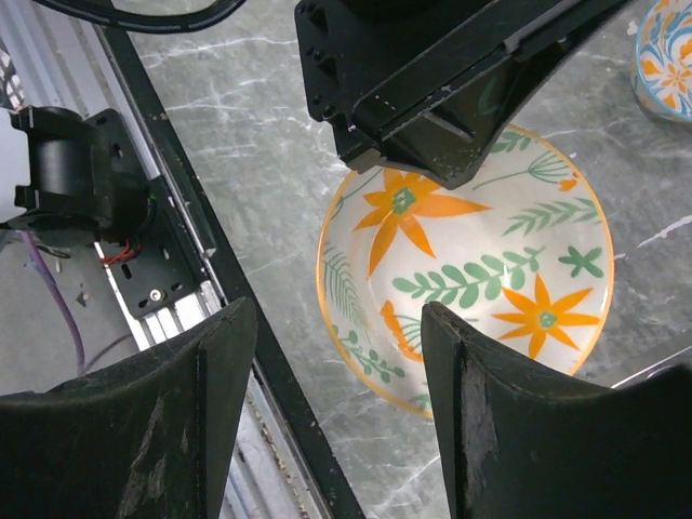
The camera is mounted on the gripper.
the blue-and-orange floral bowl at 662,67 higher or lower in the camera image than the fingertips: higher
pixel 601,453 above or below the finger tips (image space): below
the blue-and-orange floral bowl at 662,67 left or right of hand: right
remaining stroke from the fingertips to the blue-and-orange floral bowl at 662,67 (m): 0.298
